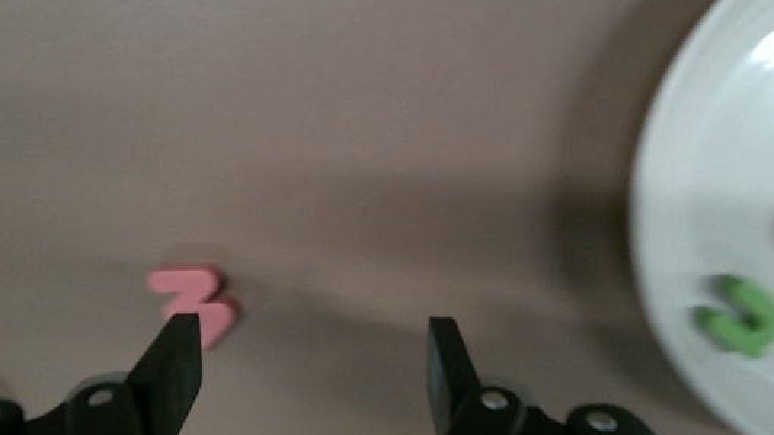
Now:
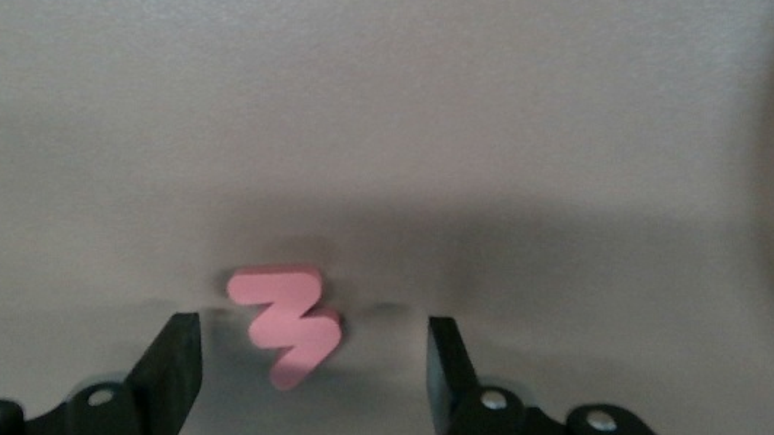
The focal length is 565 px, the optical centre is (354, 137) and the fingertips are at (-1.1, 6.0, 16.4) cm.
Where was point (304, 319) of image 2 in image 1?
[203, 304]
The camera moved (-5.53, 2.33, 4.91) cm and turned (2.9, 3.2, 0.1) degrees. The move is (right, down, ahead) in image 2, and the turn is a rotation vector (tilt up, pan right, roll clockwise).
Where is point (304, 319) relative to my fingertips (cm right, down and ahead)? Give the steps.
Match in image 1: (203, 304)
Lens distortion: small
Corrected for the turn = (203, 304) rotated by (-2.9, -3.2, -0.1) degrees = (166, 339)
Parallax in x = 166 - 304 = -138 px
Pixels from centre = 166 - 354 = -188 px
Depth = (focal length * move right - pixels from centre * move ahead) / parallax = (565 * (-5.53) - (-188) * 4.91) / (-138) = (-3124.45 - (-923.08)) / (-138) = -2201.37 / (-138) = 16.0 cm
Right of the camera = (x - centre x) * depth / focal length = (304 - 354) * 16.0 / 565 = -1.4 cm
Down from the camera = (y - centre y) * depth / focal length = (319 - 137) * 16.0 / 565 = 5.2 cm
Offset = (right, down, depth) - fingertips = (-1.4, 5.2, 16.0) - (-1.1, 6.0, 16.4) = (-0.3, -0.8, -0.4) cm
Between the fingers? yes
